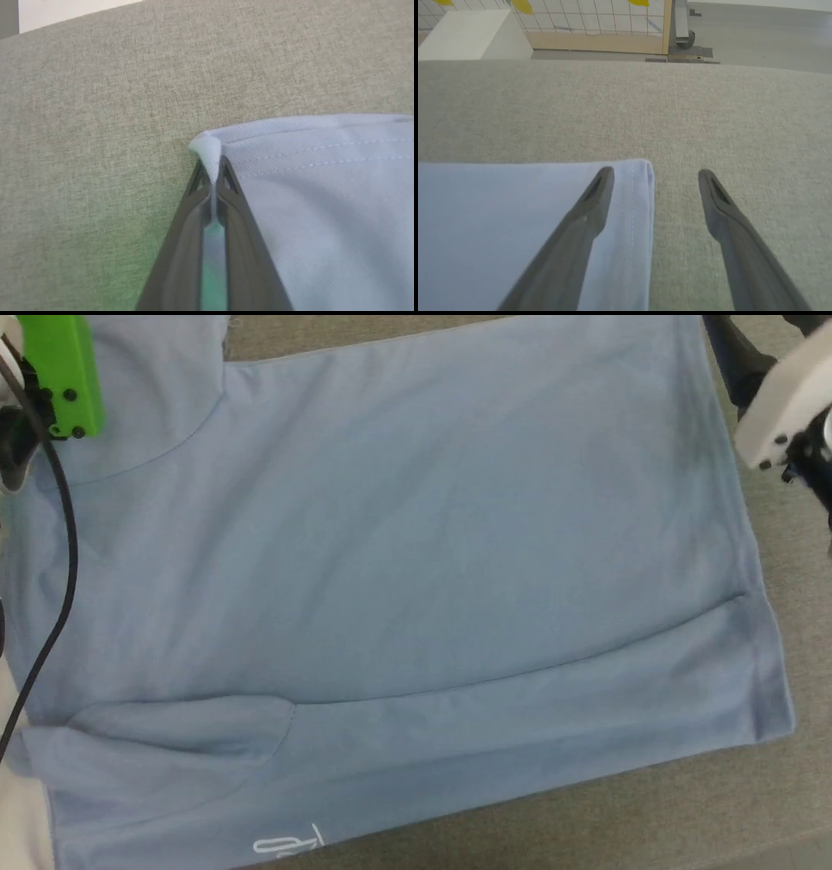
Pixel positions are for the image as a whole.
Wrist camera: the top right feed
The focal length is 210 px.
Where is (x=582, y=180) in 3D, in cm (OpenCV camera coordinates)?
(-2.9, 1.7, 15.2)

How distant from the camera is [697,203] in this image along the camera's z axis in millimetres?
139

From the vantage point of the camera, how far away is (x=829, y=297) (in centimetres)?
10.8

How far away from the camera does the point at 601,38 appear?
700 millimetres

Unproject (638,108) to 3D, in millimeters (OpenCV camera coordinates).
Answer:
(12, -40, 184)

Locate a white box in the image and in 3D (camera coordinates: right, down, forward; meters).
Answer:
(471, 34), at (-0.428, -0.338, 0.623)

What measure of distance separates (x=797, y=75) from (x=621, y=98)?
0.604 feet

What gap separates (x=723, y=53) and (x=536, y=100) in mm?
724

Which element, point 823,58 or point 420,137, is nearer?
point 420,137

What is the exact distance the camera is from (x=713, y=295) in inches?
4.52

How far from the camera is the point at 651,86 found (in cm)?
19.8

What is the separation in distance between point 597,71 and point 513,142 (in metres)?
0.104

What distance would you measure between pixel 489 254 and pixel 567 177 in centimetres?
6.5

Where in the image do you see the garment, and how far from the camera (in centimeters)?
(501, 216), 14.9 centimeters

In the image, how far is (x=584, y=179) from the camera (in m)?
0.152

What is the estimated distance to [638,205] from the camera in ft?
0.459

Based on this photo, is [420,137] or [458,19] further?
[458,19]

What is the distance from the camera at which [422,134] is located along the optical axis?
186 mm
